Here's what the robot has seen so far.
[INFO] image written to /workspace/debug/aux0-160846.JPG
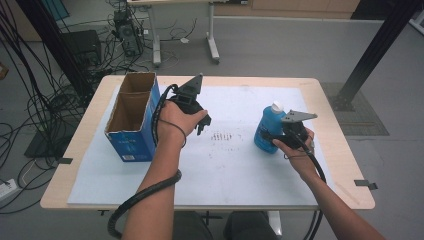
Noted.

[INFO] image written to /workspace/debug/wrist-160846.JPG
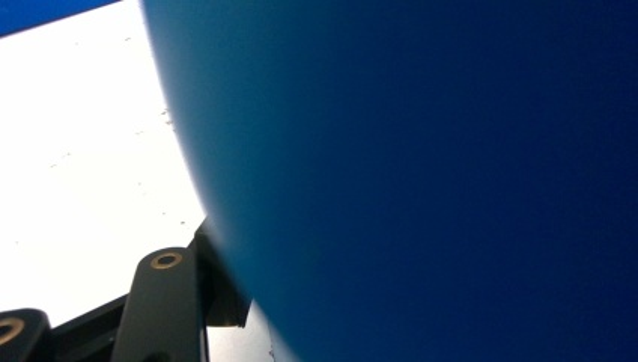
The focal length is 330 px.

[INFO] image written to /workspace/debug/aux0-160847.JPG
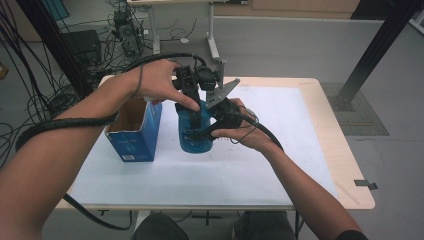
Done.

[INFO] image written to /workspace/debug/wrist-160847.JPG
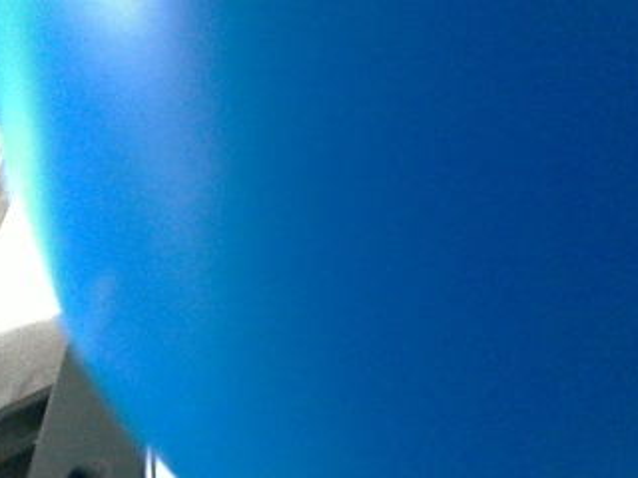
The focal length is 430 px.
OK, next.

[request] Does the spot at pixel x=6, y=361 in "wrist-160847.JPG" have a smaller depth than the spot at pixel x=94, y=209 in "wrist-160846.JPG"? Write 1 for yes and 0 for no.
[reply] 0
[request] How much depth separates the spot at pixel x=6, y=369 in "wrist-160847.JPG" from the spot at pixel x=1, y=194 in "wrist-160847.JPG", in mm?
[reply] approx. 1126 mm
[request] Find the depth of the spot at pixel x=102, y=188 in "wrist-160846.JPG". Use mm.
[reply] approx. 194 mm
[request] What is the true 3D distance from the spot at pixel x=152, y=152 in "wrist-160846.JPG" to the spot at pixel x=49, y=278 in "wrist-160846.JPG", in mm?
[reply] approx. 88 mm
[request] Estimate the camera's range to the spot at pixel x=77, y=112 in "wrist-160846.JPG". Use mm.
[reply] approx. 234 mm
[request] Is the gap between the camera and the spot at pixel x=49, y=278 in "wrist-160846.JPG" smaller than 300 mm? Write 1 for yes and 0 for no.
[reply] 1
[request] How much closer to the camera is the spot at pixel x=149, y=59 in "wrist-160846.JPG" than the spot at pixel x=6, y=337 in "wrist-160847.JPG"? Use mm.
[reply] 60 mm
